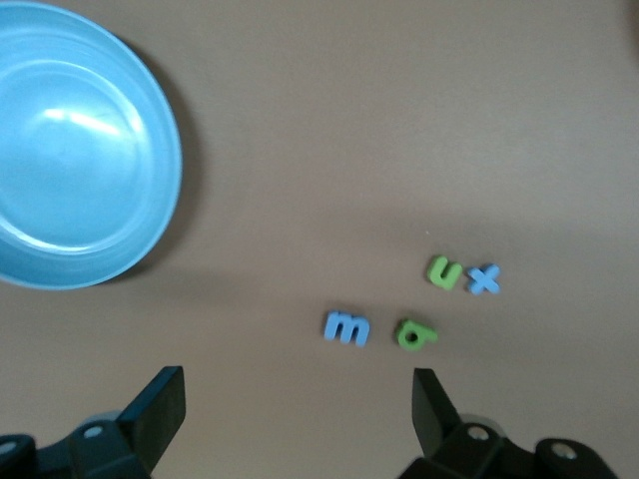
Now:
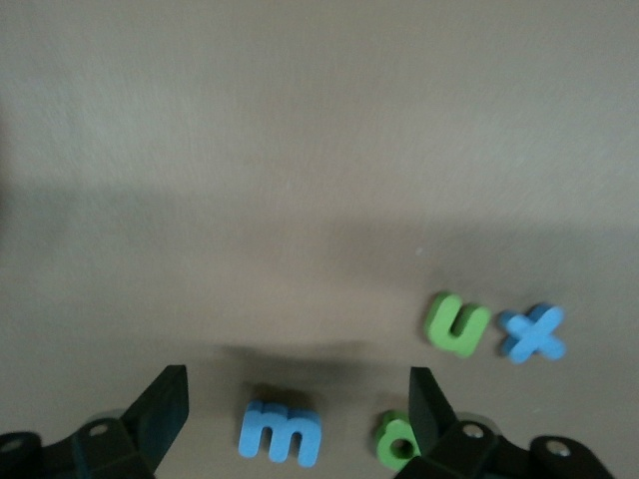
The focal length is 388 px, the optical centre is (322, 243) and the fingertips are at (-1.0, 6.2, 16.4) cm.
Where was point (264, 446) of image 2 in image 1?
[338, 334]
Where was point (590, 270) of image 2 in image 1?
[516, 247]
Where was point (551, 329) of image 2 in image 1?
[493, 277]
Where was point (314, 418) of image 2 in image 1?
[365, 319]
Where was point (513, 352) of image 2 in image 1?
[473, 288]
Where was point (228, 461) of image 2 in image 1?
[317, 342]
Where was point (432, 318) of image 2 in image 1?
[432, 269]
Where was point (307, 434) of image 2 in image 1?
[361, 328]
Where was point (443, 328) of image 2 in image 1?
[437, 274]
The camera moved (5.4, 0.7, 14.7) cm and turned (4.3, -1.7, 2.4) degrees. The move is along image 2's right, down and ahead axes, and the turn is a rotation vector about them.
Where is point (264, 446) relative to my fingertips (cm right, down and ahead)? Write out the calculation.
Match in image 1: (338, 334)
Lens distortion: small
Without the rotation = (338, 334) rotated by (-4.3, 1.7, -2.4) degrees = (355, 365)
Shift in x = 355 - 264 = 91 px
Pixels from centre = 355 - 322 = 33 px
Depth = (focal length * move right - pixels from centre * move ahead) / shift = (388 * 5.4 - 33 * 14.7) / 91 = (2095.2 - 485.1) / 91 = 1610.1 / 91 = 17.7 cm
Right of the camera = (x - centre x) * depth / focal length = (264 - 322) * 17.7 / 388 = -2.6 cm
Down from the camera = (y - centre y) * depth / focal length = (446 - 243) * 17.7 / 388 = 9.3 cm
From the fingertips = (right, down, depth) - fingertips = (-2.6, 9.3, 17.7) - (-1.0, 6.2, 16.4) = (-1.6, 3.1, 1.3) cm
Would closing now pinch that exact spot? no
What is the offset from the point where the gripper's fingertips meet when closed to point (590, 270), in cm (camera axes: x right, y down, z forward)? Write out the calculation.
Match in image 1: (516, 247)
Lens distortion: small
Without the rotation = (516, 247) rotated by (-4.3, 1.7, -2.4) degrees = (532, 268)
Shift in x = 532 - 590 = -58 px
Pixels from centre = 532 - 322 = 210 px
Depth = (focal length * move right - pixels from centre * move ahead) / shift = (388 * 5.4 - 210 * 14.7) / (-58) = (2095.2 - 3087) / (-58) = -991.8 / (-58) = 17.1 cm
Right of the camera = (x - centre x) * depth / focal length = (590 - 322) * 17.1 / 388 = 11.8 cm
Down from the camera = (y - centre y) * depth / focal length = (270 - 243) * 17.1 / 388 = 1.2 cm
From the fingertips = (right, down, depth) - fingertips = (11.8, 1.2, 17.1) - (-1.0, 6.2, 16.4) = (12.8, -5.0, 0.7) cm
Would closing now pinch that exact spot? no
